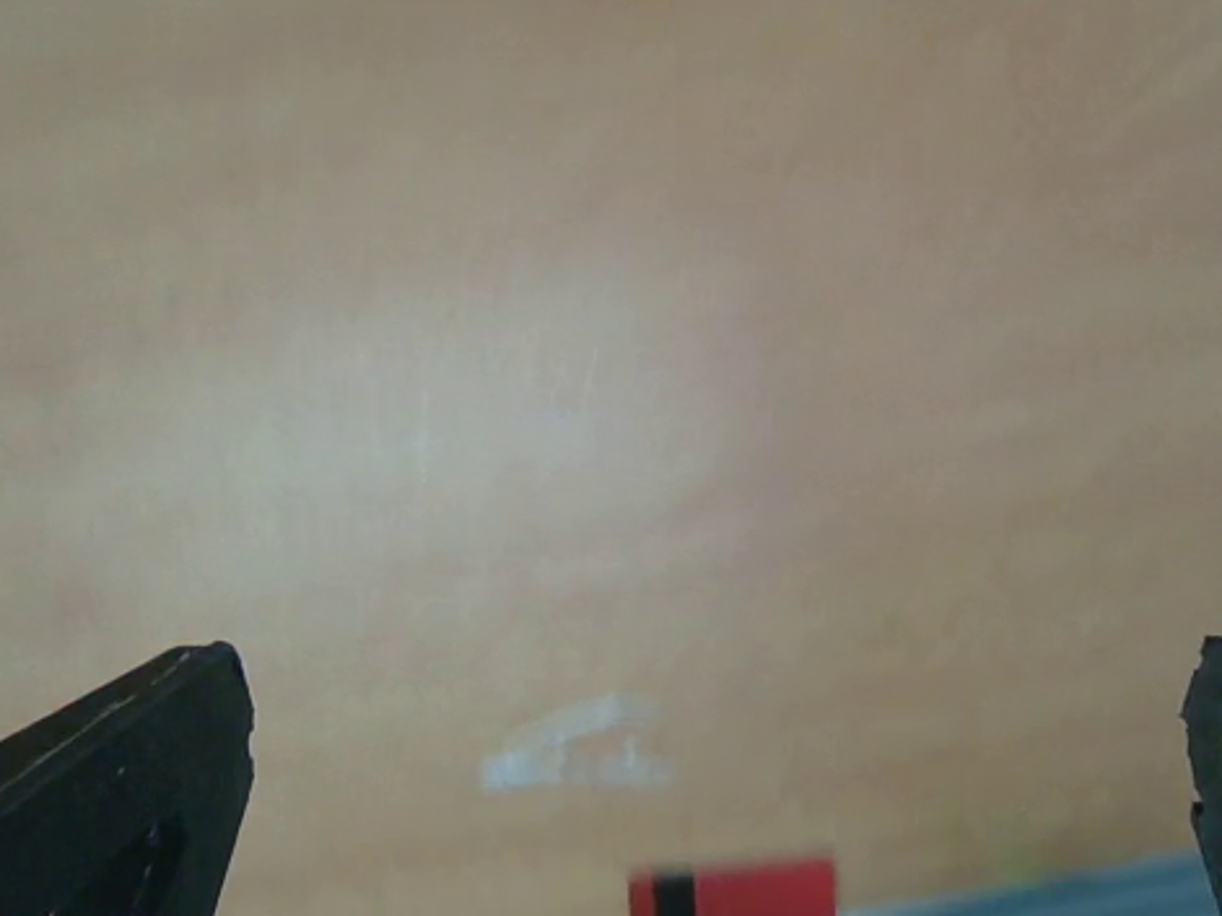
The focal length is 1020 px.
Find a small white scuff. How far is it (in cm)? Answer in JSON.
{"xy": [574, 746], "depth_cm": 24.0}
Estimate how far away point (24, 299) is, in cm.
18.3
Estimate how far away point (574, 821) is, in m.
0.251
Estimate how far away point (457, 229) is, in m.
0.184
